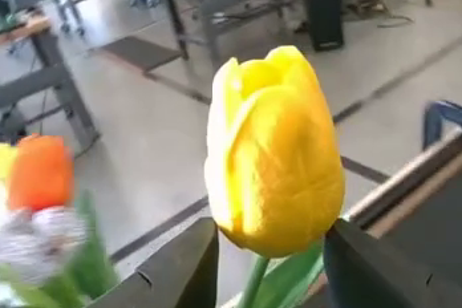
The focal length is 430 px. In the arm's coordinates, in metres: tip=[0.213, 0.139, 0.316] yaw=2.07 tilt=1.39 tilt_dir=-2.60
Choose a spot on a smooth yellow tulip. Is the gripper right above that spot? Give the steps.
Smooth yellow tulip: at (272, 169)
Spot straight below the gripper: (276, 240)
Error right in the image ≈ 0.004 m
Error up in the image ≈ -0.005 m, ignoring height (the point only appears above the landing spot because of the viewpoint)
Image right, in the arm's axes = (cos(yaw), sin(yaw)) = (cos(2.07), sin(2.07)) = (-0.479, 0.878)
Image up, in the arm's axes = (-sin(yaw), cos(yaw)) = (-0.878, -0.479)
Move = error right * image right + error up * image up = 0.004 * (-0.479, 0.878) + (-0.005) * (-0.878, -0.479) = (0.002, 0.006) m
Target = tip + move = (0.213, 0.139) + (0.002, 0.006) = (0.215, 0.145) m
Distance to move = sqrt(0.002^2 + 0.006^2) = 0.006 m
Lined up (within 0.02 m)? 0.006 < 0.02, so yes
